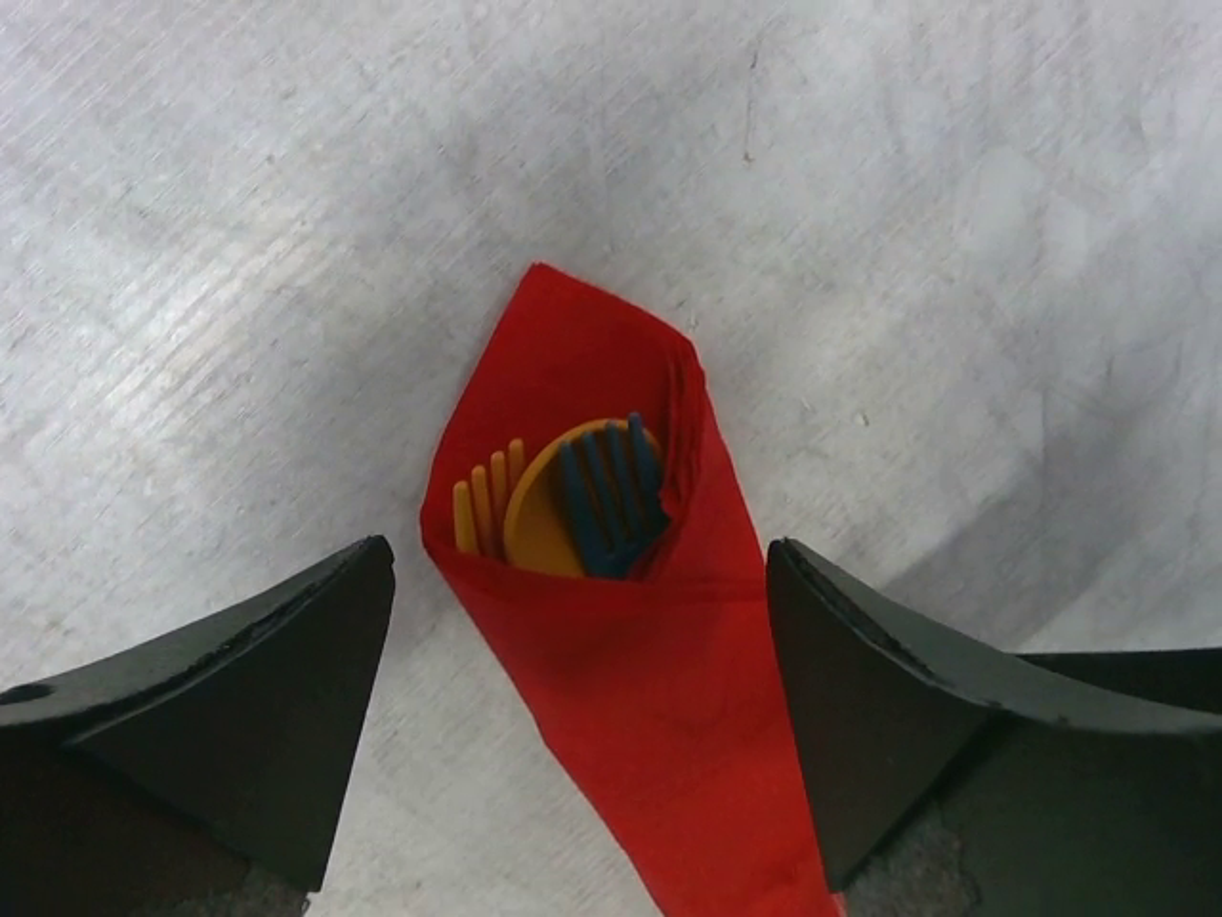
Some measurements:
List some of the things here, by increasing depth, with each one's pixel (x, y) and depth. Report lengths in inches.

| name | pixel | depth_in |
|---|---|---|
| yellow plastic fork | [480, 503] | 6.2 |
| yellow plastic spoon | [535, 533] | 6.3 |
| blue plastic fork | [611, 480] | 6.4 |
| red cloth napkin | [661, 696] | 6.6 |

